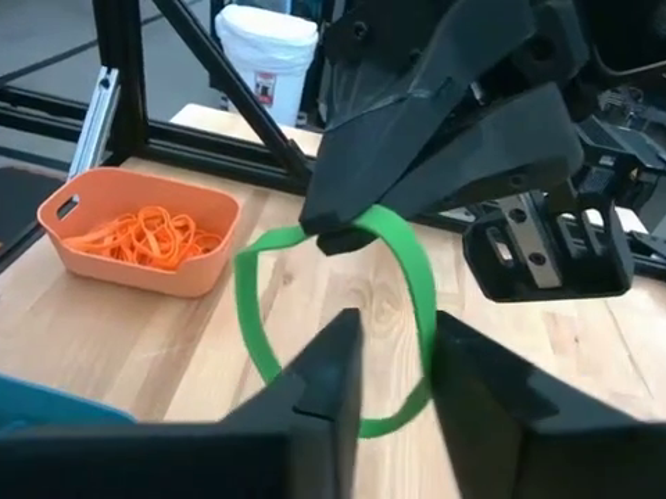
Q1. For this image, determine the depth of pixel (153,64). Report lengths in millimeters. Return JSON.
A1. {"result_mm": 2789}

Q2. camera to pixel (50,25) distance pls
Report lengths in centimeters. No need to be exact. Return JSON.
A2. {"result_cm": 308}

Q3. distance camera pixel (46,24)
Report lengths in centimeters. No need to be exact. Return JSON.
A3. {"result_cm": 309}

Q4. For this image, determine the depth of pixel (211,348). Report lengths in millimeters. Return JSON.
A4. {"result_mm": 373}

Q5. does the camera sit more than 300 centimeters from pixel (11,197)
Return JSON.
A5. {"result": false}

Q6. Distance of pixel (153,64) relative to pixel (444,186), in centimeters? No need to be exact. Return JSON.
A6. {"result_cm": 312}

